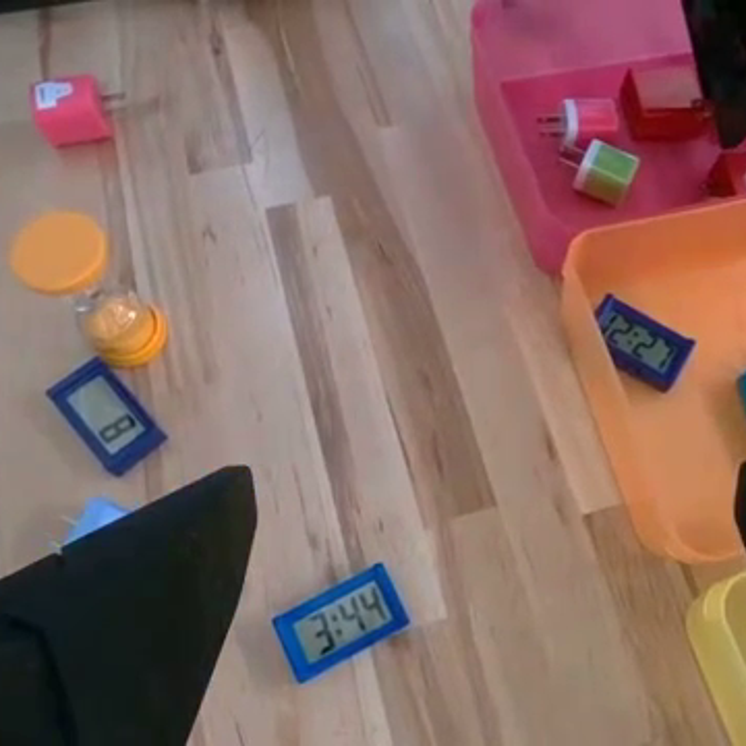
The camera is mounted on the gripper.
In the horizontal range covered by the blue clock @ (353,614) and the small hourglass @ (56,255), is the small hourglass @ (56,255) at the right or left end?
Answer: left
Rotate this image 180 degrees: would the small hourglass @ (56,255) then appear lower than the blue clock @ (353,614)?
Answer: yes
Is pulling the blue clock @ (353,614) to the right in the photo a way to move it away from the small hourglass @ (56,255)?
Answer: yes
